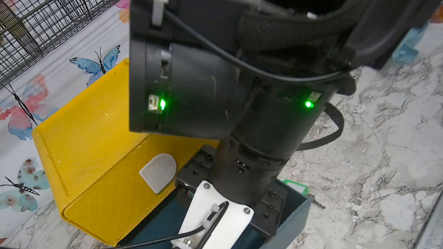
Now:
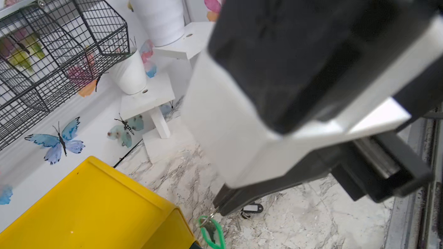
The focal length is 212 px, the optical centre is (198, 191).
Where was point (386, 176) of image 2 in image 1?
moved
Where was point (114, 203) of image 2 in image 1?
hidden
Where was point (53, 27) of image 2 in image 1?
out of view
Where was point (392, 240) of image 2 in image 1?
out of view
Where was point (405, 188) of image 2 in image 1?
moved
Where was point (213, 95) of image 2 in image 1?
out of view
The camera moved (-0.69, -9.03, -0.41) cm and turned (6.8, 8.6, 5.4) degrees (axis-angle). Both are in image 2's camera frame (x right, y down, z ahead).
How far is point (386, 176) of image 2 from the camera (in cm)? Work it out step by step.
In image 1: it moved, so can't triangulate
Depth by eye ~ 9.3 cm
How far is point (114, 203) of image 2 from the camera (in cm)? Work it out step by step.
In image 1: hidden, so can't triangulate
Depth by eye ~ 26.0 cm
